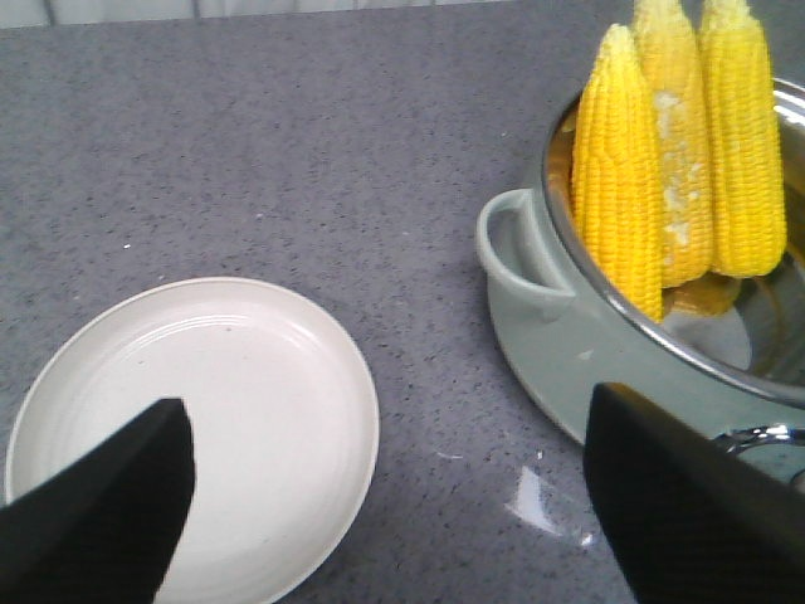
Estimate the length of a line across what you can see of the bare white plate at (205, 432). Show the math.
Actual span ≈ 19.3 cm
Edges: (69, 340), (346, 528)
Span in pixels = √((346 − 69)² + (528 − 340)²) = 335 px
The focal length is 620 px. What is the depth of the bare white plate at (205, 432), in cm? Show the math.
Distance from the camera = focal length × actual span / span in pixels = 620 × 19.3 / 335 = 35.7 cm
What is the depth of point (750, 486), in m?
0.083
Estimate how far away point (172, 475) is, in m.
0.109
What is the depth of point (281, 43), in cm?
59.7
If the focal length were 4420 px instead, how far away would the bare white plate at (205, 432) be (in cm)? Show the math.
Distance from the camera = focal length × actual span / span in pixels = 4420 × 19.3 / 335 = 254.6 cm
